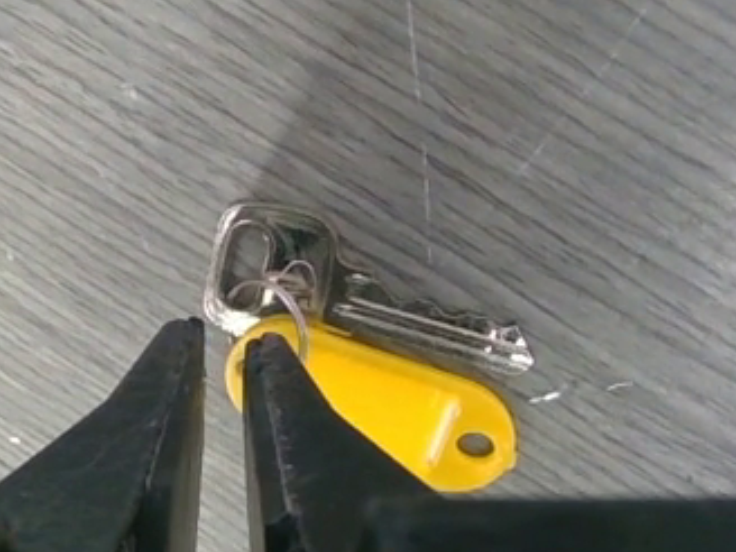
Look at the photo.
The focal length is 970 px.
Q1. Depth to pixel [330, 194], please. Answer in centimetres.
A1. around 15.3 cm

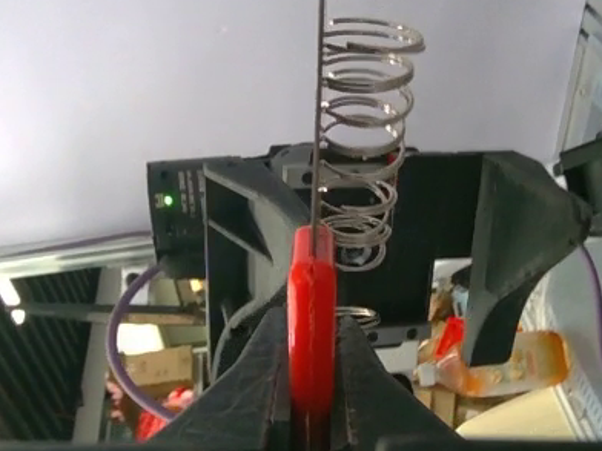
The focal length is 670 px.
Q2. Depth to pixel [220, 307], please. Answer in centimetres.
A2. around 27.3 cm

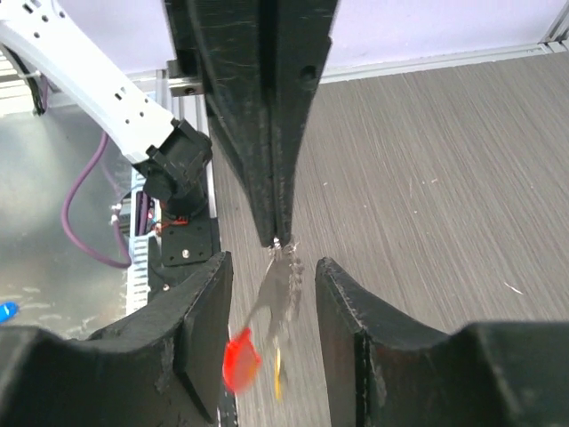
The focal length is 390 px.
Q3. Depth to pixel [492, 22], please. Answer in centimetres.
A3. around 75.7 cm

